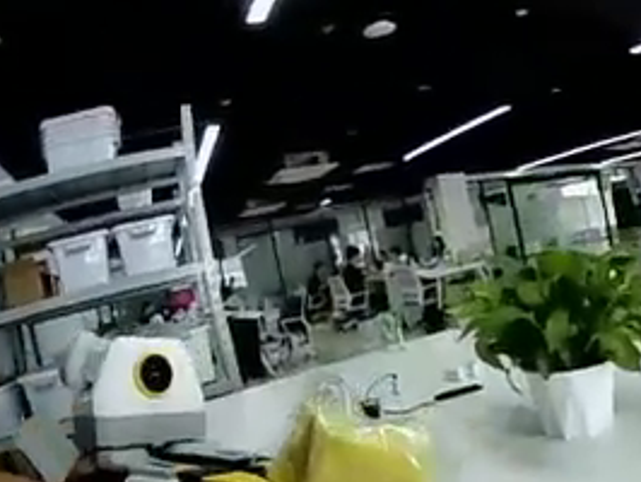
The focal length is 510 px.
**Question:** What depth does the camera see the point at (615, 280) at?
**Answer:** around 0.70 m

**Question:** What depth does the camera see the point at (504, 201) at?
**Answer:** around 5.37 m

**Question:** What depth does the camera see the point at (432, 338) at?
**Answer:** around 1.94 m

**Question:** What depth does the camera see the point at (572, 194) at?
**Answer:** around 5.15 m

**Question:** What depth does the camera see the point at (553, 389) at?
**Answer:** around 0.72 m

